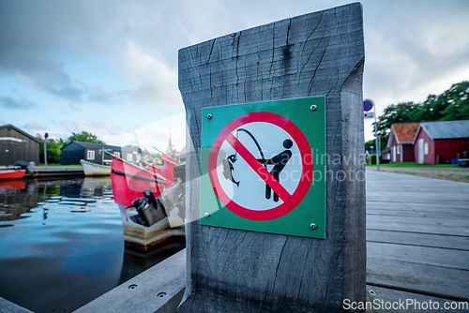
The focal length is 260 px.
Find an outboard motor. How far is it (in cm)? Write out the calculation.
Location: (163, 202)
Edge pixels: (138, 223), (185, 181)
Span in the image = sqrt((185 - 138)^2 + (223 - 181)^2) = 63 px
True span ≈ 110.2 cm
Depth = focal length * true span / span in the image = 260 * 110.2 / 63 = 454.8 cm
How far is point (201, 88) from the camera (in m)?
1.630
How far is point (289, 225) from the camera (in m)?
1.482
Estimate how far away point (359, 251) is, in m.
1.474
